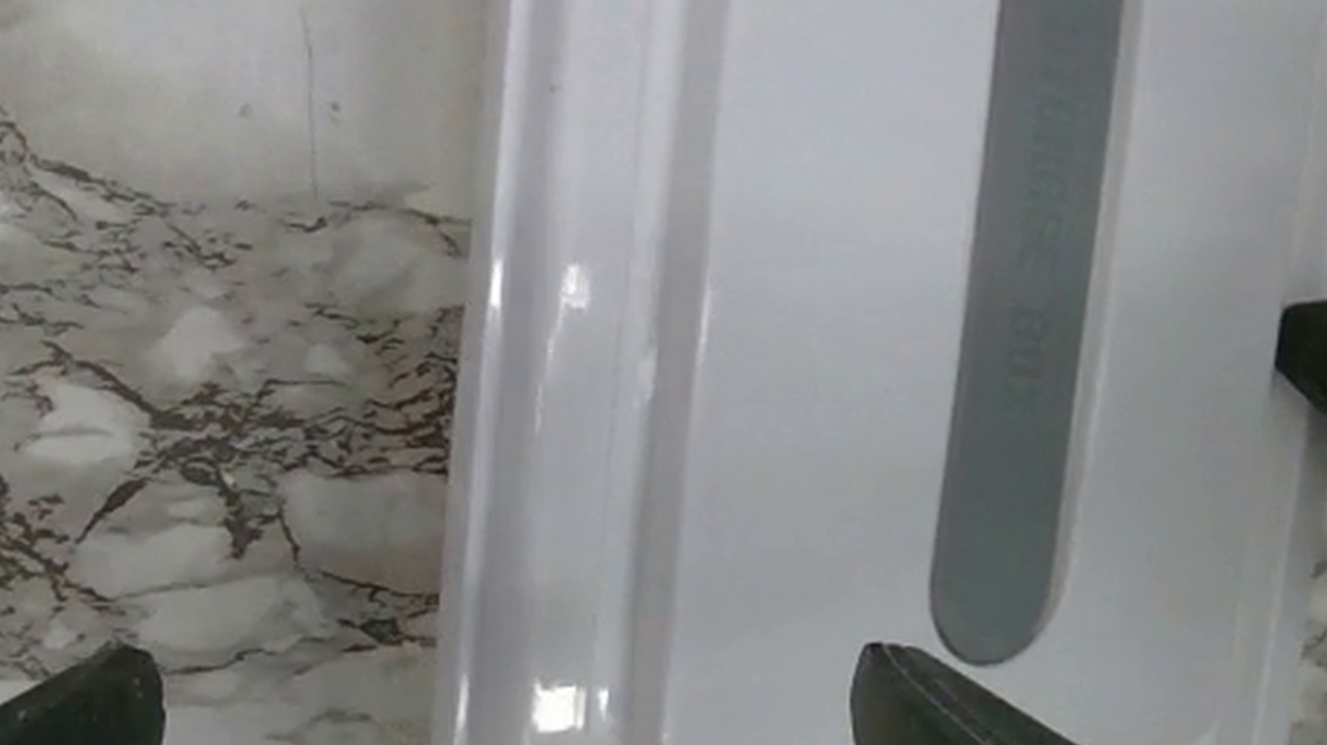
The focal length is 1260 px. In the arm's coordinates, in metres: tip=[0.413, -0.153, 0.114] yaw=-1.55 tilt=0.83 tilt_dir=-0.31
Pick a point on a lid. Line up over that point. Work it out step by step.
Lid: at (874, 405)
Spot straight below the gripper: (361, 571)
Offset right in the picture ≈ 0.095 m
Offset up in the picture ≈ 0.031 m
Picture right, in the arm's axes = (cos(yaw), sin(yaw)) = (cos(-1.55), sin(-1.55)) = (0.021, -1.000)
Picture up, in the arm's axes = (-sin(yaw), cos(yaw)) = (1.000, 0.021)
Move = offset right × picture right + offset up × picture up = 0.095 × (0.021, -1.000) + 0.031 × (1.000, 0.021) = (0.033, -0.094) m
Target = tip + move = (0.413, -0.153) + (0.033, -0.094) = (0.446, -0.247) m
Distance to move = √(0.033² + (-0.094)²) = 0.100 m
Already lined up (within 0.02 m)? 0.100 ≥ 0.02, so no
